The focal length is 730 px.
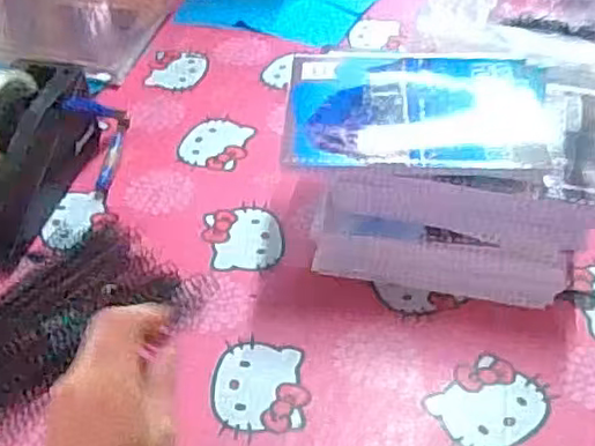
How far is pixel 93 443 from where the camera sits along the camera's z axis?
38.8cm

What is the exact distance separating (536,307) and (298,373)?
20.7 cm

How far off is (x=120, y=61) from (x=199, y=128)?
17.0 cm

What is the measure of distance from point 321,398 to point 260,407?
4.7cm

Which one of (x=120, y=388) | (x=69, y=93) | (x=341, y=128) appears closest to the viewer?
(x=120, y=388)

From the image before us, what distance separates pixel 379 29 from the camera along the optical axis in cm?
93.7

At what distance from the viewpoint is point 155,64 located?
34.76 inches

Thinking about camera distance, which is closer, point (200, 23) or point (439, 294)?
point (439, 294)

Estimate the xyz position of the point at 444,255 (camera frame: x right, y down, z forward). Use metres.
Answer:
(0.120, 0.027, 0.606)

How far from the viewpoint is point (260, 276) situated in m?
0.646

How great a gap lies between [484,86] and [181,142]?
0.325 metres

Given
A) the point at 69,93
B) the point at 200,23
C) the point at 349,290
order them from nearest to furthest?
the point at 349,290
the point at 69,93
the point at 200,23

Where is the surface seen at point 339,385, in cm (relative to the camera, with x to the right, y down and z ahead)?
(3.2, 12.5, 56.3)

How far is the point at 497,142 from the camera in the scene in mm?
557

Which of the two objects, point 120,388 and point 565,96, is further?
point 565,96

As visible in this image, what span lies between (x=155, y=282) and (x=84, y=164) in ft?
0.622

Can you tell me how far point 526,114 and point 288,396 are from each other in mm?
287

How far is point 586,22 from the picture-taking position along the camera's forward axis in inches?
34.07

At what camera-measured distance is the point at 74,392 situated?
1.318 ft

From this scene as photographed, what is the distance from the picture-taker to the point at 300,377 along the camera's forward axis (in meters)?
0.569

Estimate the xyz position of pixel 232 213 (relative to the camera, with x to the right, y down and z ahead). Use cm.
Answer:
(-6.2, -0.9, 70.3)

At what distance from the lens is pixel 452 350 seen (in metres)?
0.584

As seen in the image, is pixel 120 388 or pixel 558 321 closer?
pixel 120 388
